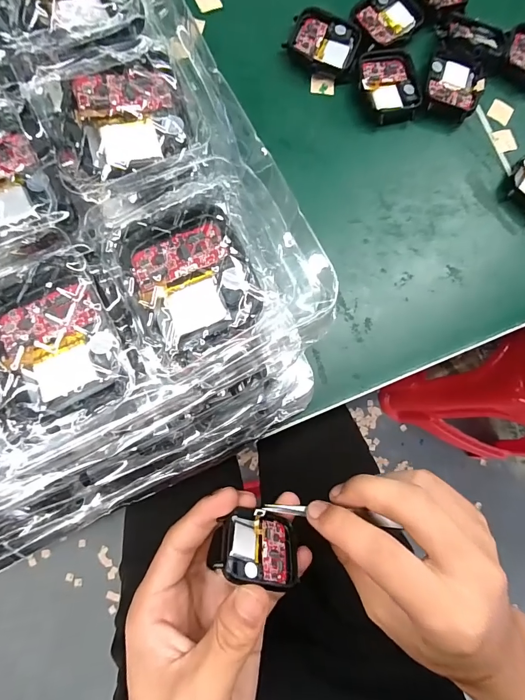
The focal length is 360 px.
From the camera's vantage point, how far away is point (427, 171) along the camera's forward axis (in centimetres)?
23.9

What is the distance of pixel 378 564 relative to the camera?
0.168 metres

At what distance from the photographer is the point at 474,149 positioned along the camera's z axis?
0.798ft

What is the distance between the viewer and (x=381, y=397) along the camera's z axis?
964 millimetres

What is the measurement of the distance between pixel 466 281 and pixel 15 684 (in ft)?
3.688

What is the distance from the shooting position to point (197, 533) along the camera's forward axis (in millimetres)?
198

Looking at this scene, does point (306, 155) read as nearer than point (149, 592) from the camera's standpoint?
No

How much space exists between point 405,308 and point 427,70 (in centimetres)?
15.8

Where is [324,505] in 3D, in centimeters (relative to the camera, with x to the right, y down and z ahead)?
(3.4, 8.5, 19.9)

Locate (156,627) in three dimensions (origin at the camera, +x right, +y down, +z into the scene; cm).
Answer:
(-5.4, 14.3, 18.8)

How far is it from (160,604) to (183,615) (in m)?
0.017

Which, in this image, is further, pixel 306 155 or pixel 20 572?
pixel 20 572

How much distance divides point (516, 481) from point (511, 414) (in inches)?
18.39

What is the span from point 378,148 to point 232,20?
0.129 meters

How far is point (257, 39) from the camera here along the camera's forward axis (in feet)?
0.788

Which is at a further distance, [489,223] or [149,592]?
[489,223]

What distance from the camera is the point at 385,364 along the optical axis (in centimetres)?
21.8

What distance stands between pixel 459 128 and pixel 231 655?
1.096ft

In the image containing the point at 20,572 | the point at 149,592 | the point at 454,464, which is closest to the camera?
the point at 149,592

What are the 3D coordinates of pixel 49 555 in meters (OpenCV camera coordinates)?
(-0.480, 0.463, 0.818)

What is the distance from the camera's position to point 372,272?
0.227 metres

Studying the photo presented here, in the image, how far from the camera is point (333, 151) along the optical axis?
0.774 ft

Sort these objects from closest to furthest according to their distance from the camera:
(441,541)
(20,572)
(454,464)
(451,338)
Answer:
(441,541), (451,338), (20,572), (454,464)
